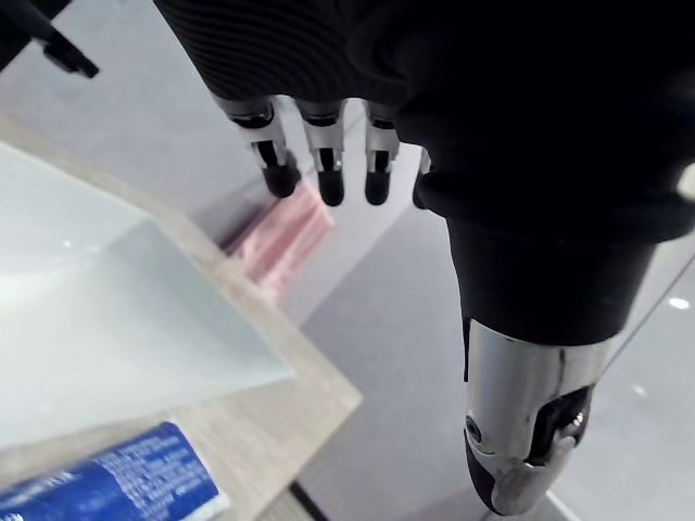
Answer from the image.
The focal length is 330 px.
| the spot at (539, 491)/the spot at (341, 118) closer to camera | The spot at (539, 491) |
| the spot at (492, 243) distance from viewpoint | 71 millimetres |
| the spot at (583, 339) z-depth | 76 millimetres |
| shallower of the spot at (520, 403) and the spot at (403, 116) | The spot at (403, 116) |
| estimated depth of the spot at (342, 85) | 87 millimetres |
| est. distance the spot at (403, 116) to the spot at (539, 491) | 119 millimetres |
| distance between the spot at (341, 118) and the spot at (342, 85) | 65 millimetres |
